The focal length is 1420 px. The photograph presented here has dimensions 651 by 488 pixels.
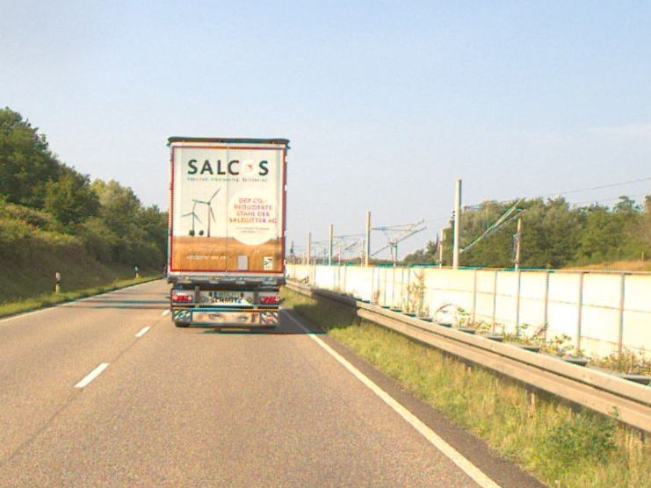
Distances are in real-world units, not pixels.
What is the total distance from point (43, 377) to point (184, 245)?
12013mm

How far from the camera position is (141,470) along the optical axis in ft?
33.7

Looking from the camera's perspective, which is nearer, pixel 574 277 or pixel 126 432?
pixel 126 432

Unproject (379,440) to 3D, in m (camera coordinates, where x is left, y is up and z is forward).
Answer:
(-0.46, -1.61, 12.25)

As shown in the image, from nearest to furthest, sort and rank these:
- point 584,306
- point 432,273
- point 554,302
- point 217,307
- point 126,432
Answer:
point 126,432 < point 217,307 < point 584,306 < point 554,302 < point 432,273

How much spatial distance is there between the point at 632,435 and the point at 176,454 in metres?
3.59

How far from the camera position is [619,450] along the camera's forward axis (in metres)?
11.1

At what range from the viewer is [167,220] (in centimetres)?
2934

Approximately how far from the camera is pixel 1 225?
64.7m

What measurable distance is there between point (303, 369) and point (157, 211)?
1043 cm

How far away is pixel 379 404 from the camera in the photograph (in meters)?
15.2

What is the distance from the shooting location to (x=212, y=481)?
9.75m

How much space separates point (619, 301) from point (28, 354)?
989 inches

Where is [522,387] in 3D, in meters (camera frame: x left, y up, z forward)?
(-2.16, -1.50, 15.70)

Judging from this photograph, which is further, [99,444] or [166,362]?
[166,362]

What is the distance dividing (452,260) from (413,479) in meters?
64.6

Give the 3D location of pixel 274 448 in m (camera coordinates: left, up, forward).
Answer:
(0.42, -1.60, 11.63)

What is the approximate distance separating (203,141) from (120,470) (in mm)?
19926

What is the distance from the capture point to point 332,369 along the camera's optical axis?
19972 millimetres

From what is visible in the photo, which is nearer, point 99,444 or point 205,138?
point 99,444

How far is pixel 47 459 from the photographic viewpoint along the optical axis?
34.9 ft

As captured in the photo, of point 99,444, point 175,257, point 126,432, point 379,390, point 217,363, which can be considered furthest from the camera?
point 175,257

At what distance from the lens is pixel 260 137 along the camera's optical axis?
29.9 meters
